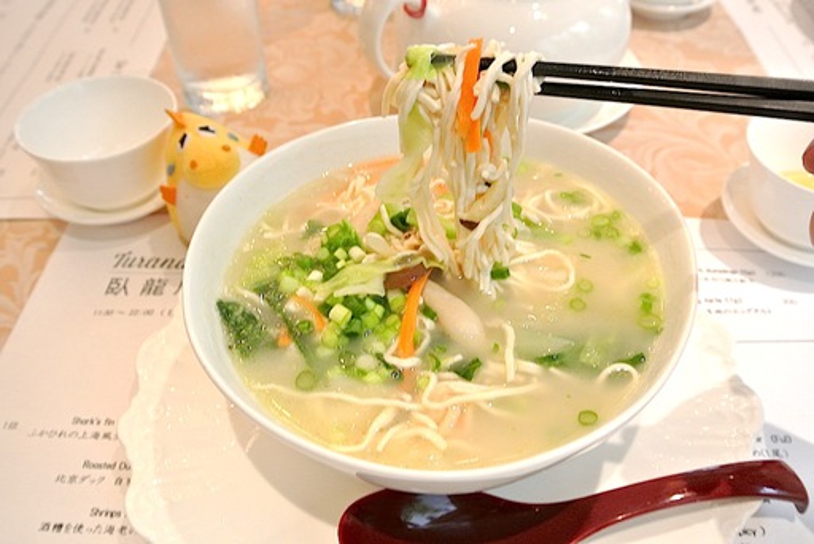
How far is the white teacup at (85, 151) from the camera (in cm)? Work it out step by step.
Edges: (15, 125), (170, 125)
Actual size ≈ 9.2 cm
Size in pixels = 170 - 15 = 155 px
Focal length ≈ 740 px
Depth = focal length × actual size / size in pixels = 740 × 9.2 / 155 = 43.9 cm
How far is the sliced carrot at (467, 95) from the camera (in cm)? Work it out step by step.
Edges: (470, 42), (469, 152)
Actual size ≈ 4.1 cm
Size in pixels = √((470 - 469)² + (152 - 42)²) = 110 px
Depth = focal length × actual size / size in pixels = 740 × 4.1 / 110 = 27.6 cm
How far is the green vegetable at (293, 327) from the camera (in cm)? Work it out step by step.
Edges: (262, 282), (326, 370)
Actual size ≈ 4.6 cm
Size in pixels = √((326 - 262)² + (370 - 282)²) = 109 px
Depth = focal length × actual size / size in pixels = 740 × 4.6 / 109 = 31.2 cm
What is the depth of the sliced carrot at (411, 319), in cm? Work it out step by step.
Edges: (418, 277), (403, 358)
Actual size ≈ 3.4 cm
Size in pixels = √((418 - 403)² + (358 - 277)²) = 82 px
Depth = focal length × actual size / size in pixels = 740 × 3.4 / 82 = 30.7 cm
